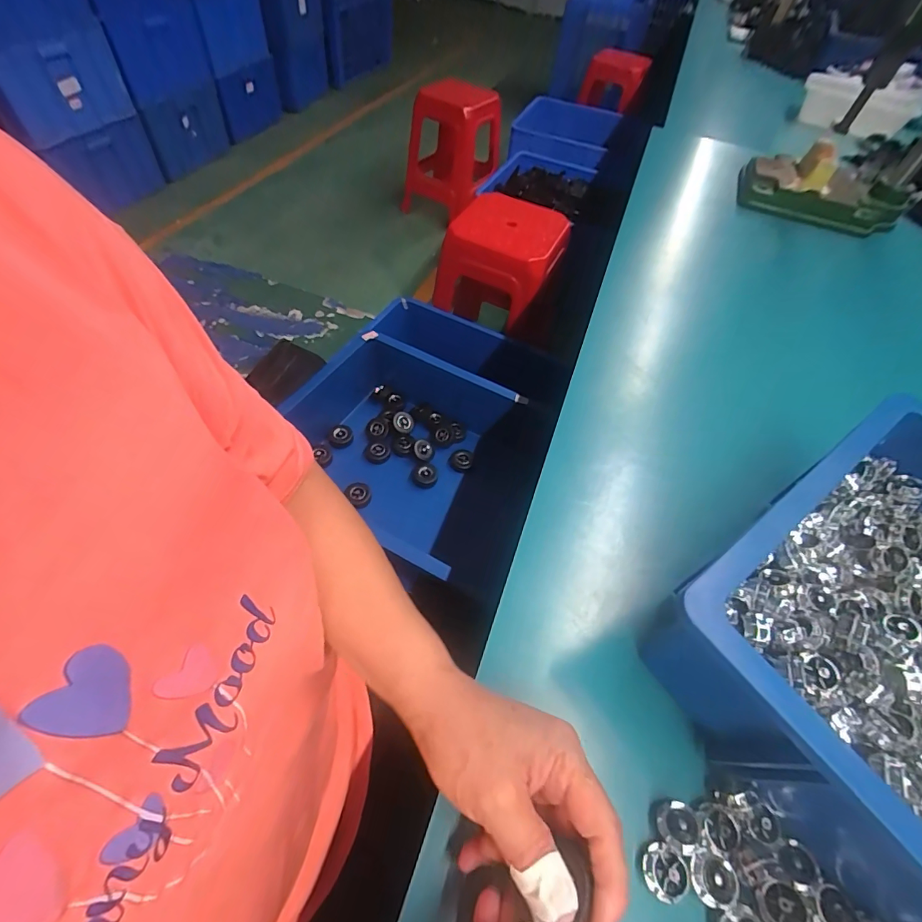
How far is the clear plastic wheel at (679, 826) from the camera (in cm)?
26.5
